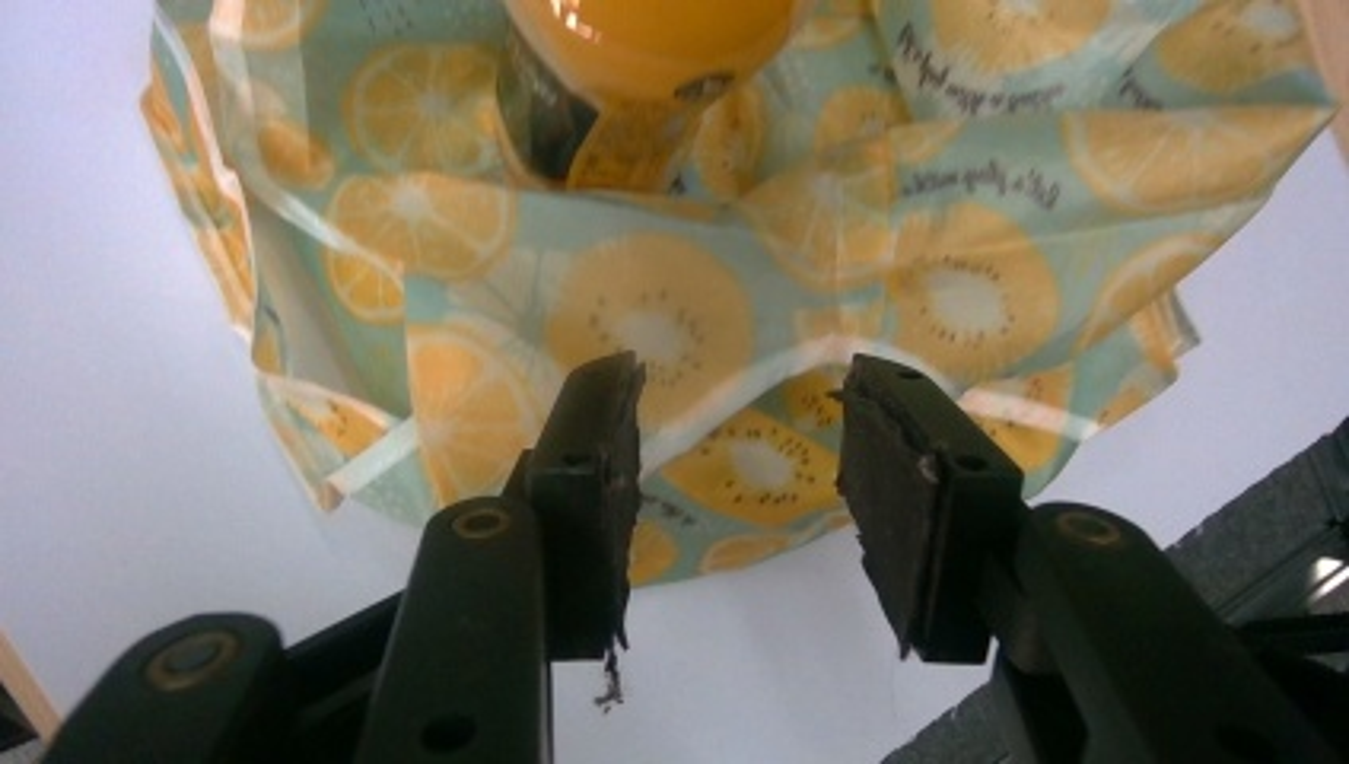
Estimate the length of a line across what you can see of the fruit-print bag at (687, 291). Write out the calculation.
True span: about 25.5 cm
Edges: (221, 291), (1169, 291)
Apparent span = 1169 - 221 = 948 px
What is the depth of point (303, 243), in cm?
17.9
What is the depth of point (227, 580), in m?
0.205
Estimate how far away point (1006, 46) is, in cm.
18.3
